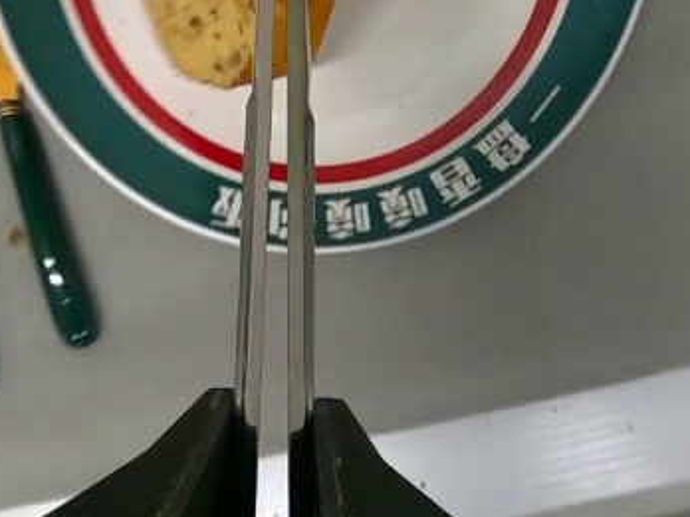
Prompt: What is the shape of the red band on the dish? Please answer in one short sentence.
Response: The visible part of the red band is a curved arc.

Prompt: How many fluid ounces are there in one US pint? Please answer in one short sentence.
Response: There are 16 US fluid ounces in one US pint.

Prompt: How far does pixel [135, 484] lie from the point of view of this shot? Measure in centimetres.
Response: 9.4

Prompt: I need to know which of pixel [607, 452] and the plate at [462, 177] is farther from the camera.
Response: pixel [607, 452]

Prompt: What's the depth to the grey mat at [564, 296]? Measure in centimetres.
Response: 27.1

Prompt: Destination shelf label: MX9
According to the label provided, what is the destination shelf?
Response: Shelf MX9

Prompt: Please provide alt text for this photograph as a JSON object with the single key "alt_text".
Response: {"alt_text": "A gripper with two long metal fingers reaches over a green-rimmed plate holding a speckled yellow piece of food."}

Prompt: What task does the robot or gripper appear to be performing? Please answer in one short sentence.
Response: The gripper appears to be picking up or placing a piece of yellow food.

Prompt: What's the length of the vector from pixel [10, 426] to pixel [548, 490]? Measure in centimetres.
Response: 20.2

